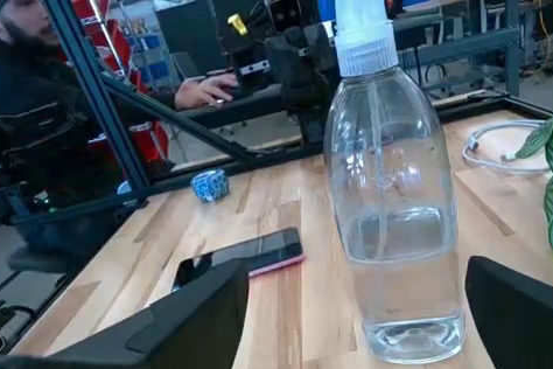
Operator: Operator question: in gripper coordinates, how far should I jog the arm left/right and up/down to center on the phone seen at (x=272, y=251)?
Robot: 2.9 in to the left; 5.7 in down
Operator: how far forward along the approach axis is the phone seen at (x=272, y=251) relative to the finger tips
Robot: 12.1 in
